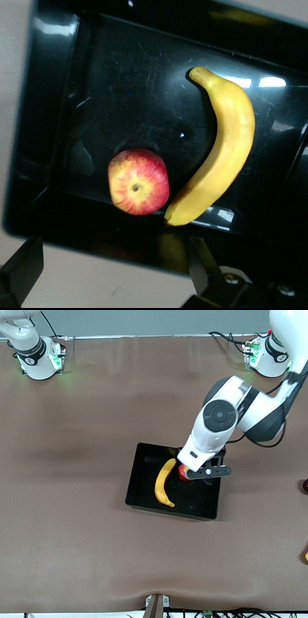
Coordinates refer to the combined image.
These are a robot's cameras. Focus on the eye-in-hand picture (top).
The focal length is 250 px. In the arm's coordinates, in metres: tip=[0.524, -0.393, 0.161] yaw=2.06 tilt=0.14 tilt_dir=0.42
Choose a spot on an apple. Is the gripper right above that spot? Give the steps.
Apple: pixel (137, 182)
Going straight down, the gripper lands at: (122, 195)
Error right in the image ≈ 0.016 m
Error up in the image ≈ 0.014 m
Image right, in the arm's axes = (cos(yaw), sin(yaw)) = (cos(2.06), sin(2.06)) = (-0.470, 0.883)
Image up, in the arm's axes = (-sin(yaw), cos(yaw)) = (-0.883, -0.470)
Move = error right × image right + error up × image up = 0.016 × (-0.470, 0.883) + 0.014 × (-0.883, -0.470) = (-0.020, 0.008) m
Target = tip + move = (0.524, -0.393) + (-0.020, 0.008) = (0.504, -0.385) m
Length of the move = √((-0.020)² + 0.008²) = 0.022 m
Lined up (within 0.02 m)? 0.022 ≥ 0.02, so no
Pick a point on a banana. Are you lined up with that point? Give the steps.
Banana: pixel (223, 151)
Going straight down, the gripper lands at: (122, 195)
Error right in the image ≈ 0.113 m
Error up in the image ≈ 0.038 m
Image right, in the arm's axes = (cos(yaw), sin(yaw)) = (cos(2.06), sin(2.06)) = (-0.470, 0.883)
Image up, in the arm's axes = (-sin(yaw), cos(yaw)) = (-0.883, -0.470)
Move = error right × image right + error up × image up = 0.113 × (-0.470, 0.883) + 0.038 × (-0.883, -0.470) = (-0.087, 0.082) m
Target = tip + move = (0.524, -0.393) + (-0.087, 0.082) = (0.437, -0.311) m
Length of the move = √((-0.087)² + 0.082²) = 0.120 m
Lined up (within 0.02 m)? 0.120 ≥ 0.02, so no
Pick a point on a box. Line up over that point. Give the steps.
Box: pixel (40, 128)
Going straight down, the gripper lands at: (122, 195)
Error right in the image ≈ -0.084 m
Error up in the image ≈ 0.070 m
Image right, in the arm's axes = (cos(yaw), sin(yaw)) = (cos(2.06), sin(2.06)) = (-0.470, 0.883)
Image up, in the arm's axes = (-sin(yaw), cos(yaw)) = (-0.883, -0.470)
Move = error right × image right + error up × image up = -0.084 × (-0.470, 0.883) + 0.070 × (-0.883, -0.470) = (-0.022, -0.107) m
Target = tip + move = (0.524, -0.393) + (-0.022, -0.107) = (0.502, -0.500) m
Length of the move = √((-0.022)² + (-0.107)²) = 0.109 m
Already lined up (within 0.02 m)? 0.109 ≥ 0.02, so no
